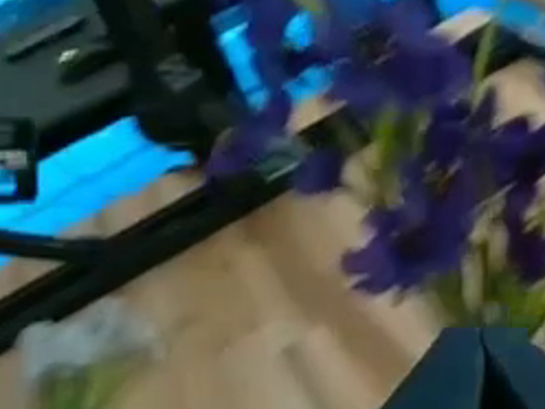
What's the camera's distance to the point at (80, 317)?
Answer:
About 0.805 m.
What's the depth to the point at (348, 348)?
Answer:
About 0.588 m.
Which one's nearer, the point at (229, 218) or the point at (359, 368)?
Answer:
The point at (359, 368).
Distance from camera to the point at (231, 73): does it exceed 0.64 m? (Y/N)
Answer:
Y.
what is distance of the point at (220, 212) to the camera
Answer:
About 0.823 m.
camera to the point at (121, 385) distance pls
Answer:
About 0.682 m.
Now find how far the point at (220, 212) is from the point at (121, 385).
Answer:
About 0.225 m.
